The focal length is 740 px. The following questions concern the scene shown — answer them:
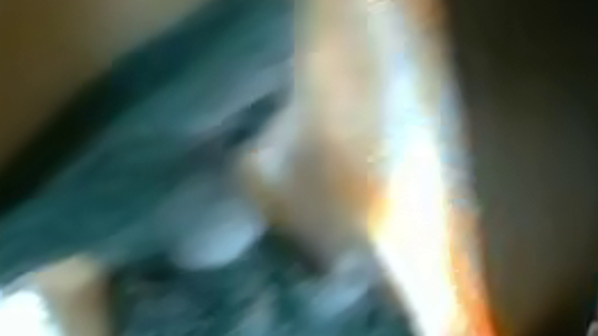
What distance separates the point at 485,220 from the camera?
160 mm

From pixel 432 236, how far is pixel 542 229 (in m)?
0.02

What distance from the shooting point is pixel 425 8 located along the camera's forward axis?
11.0 cm

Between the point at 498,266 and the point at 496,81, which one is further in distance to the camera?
the point at 498,266

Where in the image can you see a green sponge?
[179, 213]

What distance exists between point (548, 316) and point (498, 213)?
3.5 centimetres

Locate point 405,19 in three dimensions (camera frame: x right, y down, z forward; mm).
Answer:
(15, -22, 109)

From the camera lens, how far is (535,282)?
0.16 meters

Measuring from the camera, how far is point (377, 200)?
13.8 cm

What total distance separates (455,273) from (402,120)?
0.207 feet

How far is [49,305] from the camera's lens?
0.11 metres

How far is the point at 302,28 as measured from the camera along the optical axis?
9.9 centimetres

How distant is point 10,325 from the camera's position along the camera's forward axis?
0.367ft

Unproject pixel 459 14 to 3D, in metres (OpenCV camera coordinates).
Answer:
(0.023, -0.023, 0.111)

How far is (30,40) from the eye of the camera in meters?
0.08
